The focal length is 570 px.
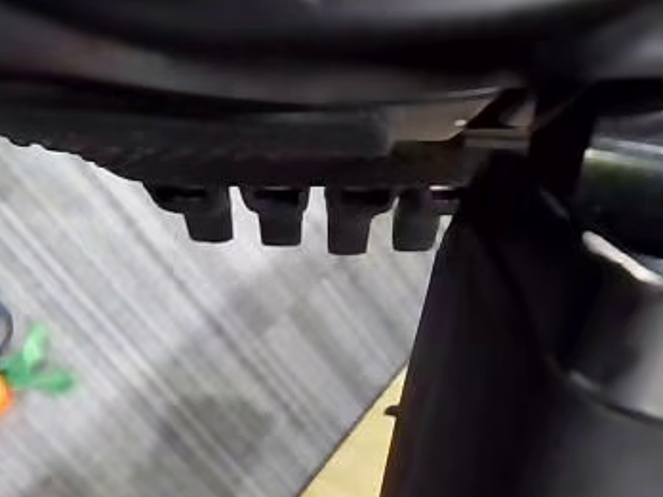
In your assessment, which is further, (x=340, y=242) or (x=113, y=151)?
(x=340, y=242)

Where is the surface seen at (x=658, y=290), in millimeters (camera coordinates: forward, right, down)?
(42, 24, 3)

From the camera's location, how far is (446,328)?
0.223ft

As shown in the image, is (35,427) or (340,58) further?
(35,427)

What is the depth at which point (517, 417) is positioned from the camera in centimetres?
5.1

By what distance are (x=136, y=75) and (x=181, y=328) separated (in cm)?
61.8

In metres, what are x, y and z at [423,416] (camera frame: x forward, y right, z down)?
(0.071, 0.012, 0.021)

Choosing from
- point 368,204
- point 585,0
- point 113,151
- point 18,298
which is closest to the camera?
point 585,0

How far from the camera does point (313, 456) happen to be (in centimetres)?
70.2

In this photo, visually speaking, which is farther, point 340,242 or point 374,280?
point 374,280

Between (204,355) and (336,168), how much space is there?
1.975 ft

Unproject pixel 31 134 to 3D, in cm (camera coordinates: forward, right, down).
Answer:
(6.7, -3.5, -1.3)

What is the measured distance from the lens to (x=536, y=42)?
4.7 centimetres

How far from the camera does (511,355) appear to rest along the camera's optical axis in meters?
0.05

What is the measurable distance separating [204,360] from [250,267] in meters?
0.12

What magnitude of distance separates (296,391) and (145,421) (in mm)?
184

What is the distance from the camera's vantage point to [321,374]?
71.8 cm

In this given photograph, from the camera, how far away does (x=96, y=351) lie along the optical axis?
592 mm

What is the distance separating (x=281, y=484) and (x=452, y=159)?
0.68 metres

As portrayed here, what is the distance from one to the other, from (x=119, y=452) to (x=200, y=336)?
0.495ft

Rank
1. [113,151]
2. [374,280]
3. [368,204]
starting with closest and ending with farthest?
[113,151], [368,204], [374,280]

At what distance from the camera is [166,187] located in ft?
0.32

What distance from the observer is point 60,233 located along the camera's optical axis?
22.79 inches
